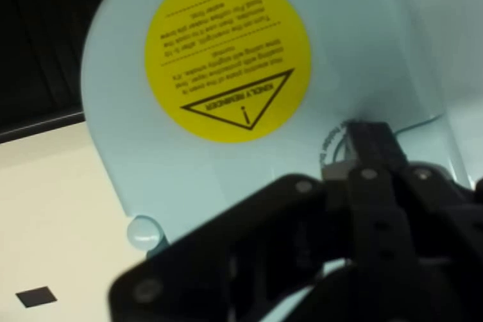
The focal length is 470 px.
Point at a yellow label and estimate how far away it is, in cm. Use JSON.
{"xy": [226, 42], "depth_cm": 17.7}
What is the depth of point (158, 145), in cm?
19.0
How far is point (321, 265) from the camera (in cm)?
12.6
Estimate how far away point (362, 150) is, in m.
0.145
